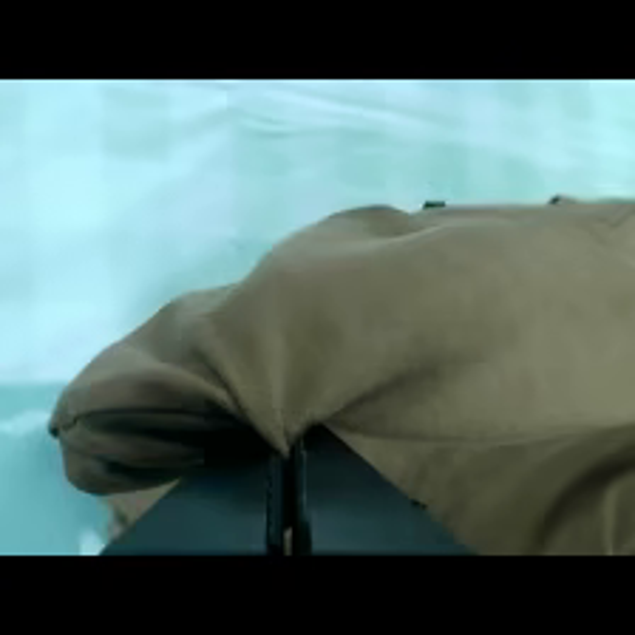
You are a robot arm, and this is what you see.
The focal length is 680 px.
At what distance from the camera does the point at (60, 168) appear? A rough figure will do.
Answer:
approximately 0.36 meters
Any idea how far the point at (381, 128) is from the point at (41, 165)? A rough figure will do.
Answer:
approximately 0.23 meters
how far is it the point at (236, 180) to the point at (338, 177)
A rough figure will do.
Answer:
approximately 0.08 meters
